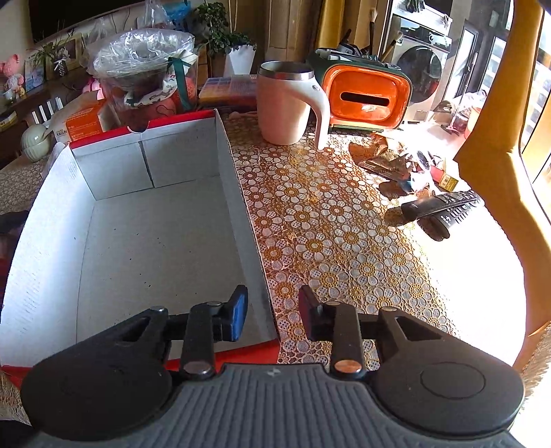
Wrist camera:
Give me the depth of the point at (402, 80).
About 0.364 m.

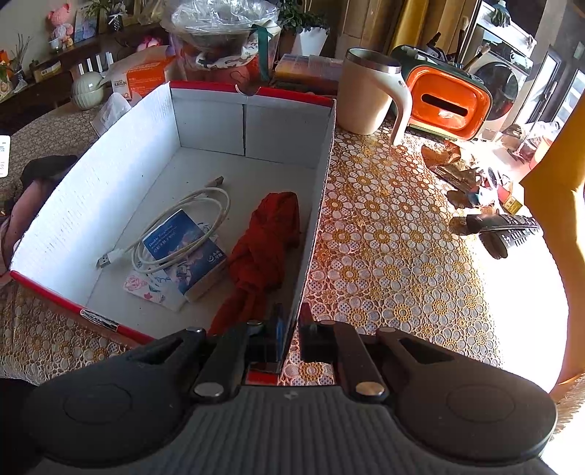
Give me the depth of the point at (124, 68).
About 0.387 m.

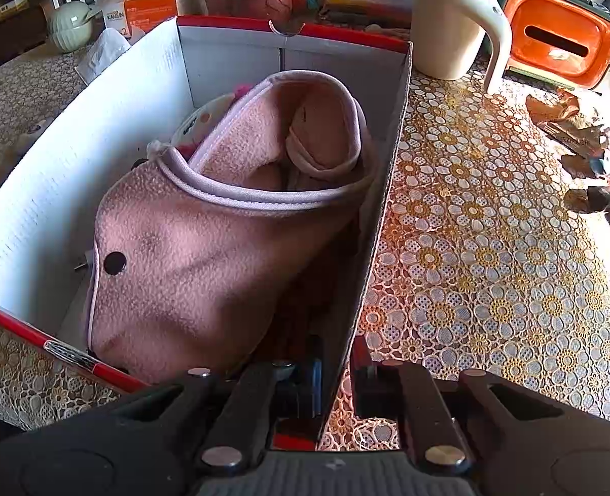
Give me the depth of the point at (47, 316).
About 0.208 m.

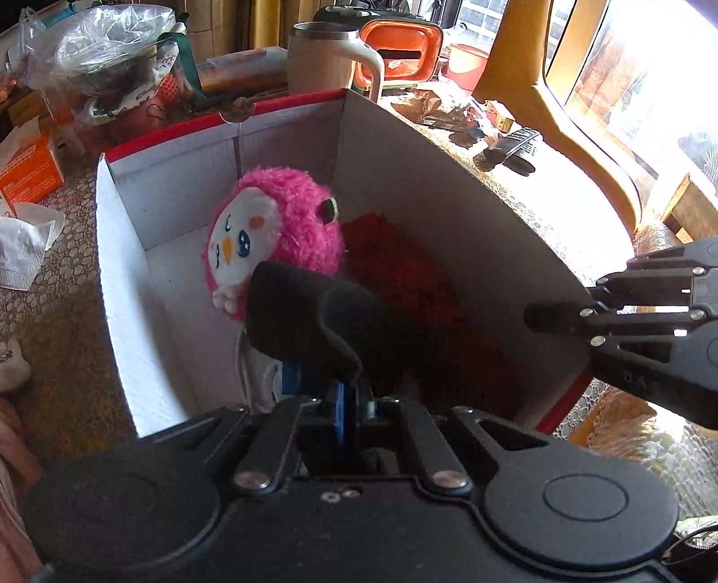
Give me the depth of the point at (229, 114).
About 0.205 m.

